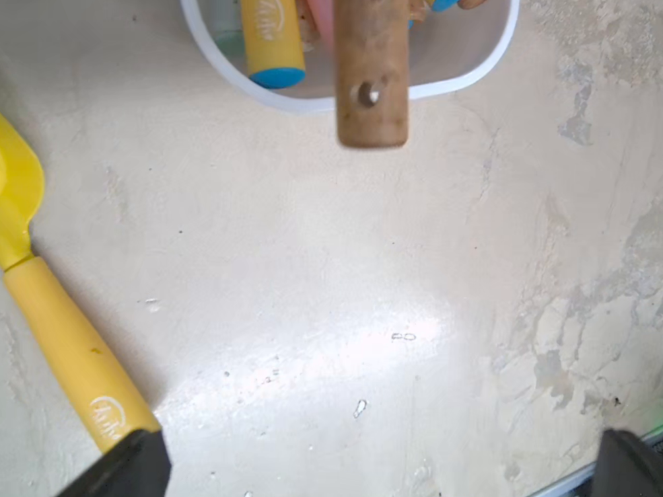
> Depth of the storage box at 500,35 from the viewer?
It's 21 cm away.
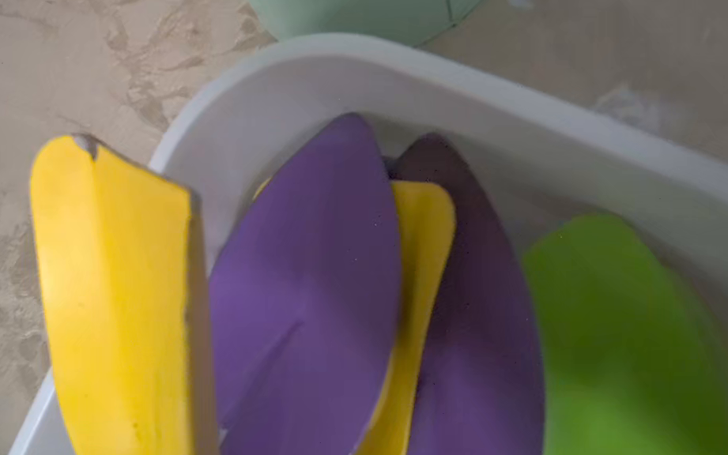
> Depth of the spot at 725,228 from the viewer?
It's 12 cm away.
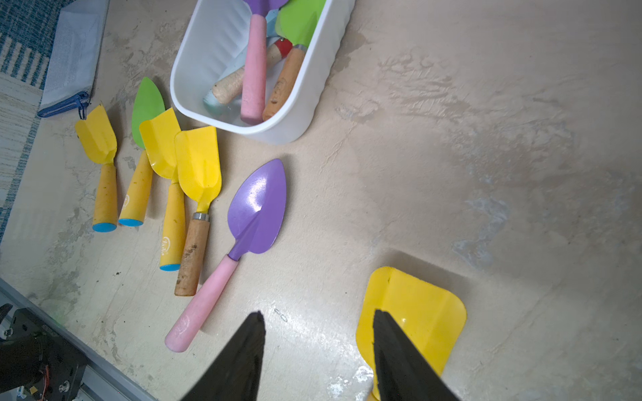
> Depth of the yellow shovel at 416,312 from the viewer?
It's 19 cm away.
